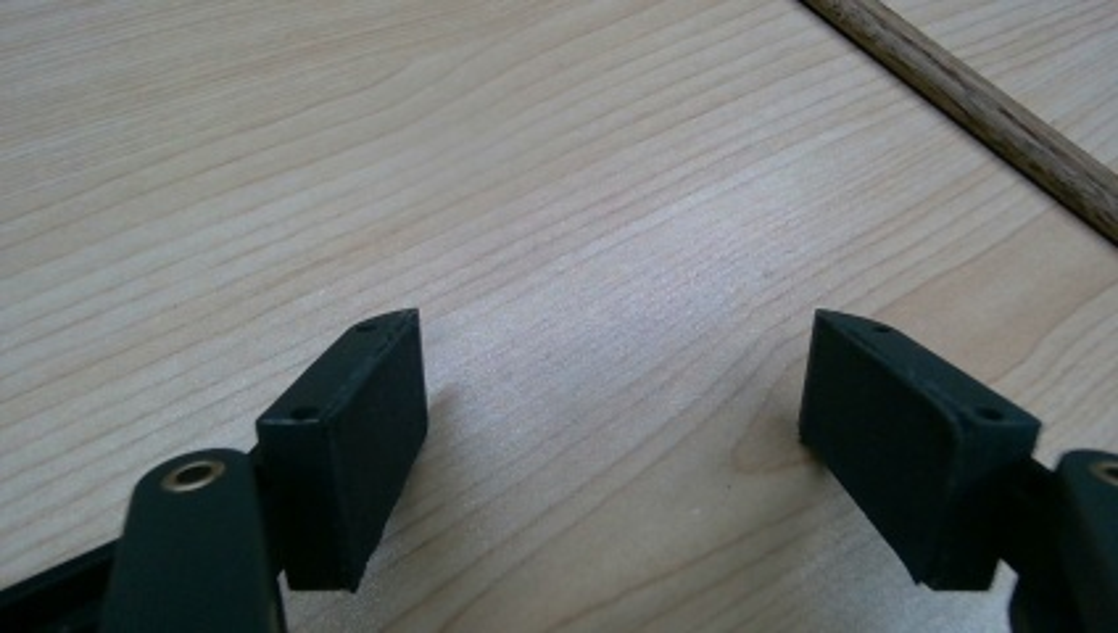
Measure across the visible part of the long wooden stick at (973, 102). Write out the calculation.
True size ≈ 1.3 cm
Endpoints: (959, 122), (990, 82)
Apparent size = √((990 - 959)² + (122 - 82)²) = 51 px
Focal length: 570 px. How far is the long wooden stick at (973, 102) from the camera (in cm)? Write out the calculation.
Distance from the camera = focal length · true size / apparent size = 570 · 1.3 / 51 = 14.5 cm
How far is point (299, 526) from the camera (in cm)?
6.7
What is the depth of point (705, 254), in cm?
12.6
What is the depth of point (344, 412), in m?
0.067
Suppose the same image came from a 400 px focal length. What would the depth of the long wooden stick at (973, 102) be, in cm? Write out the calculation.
Distance from the camera = focal length · true size / apparent size = 400 · 1.3 / 51 = 10.2 cm
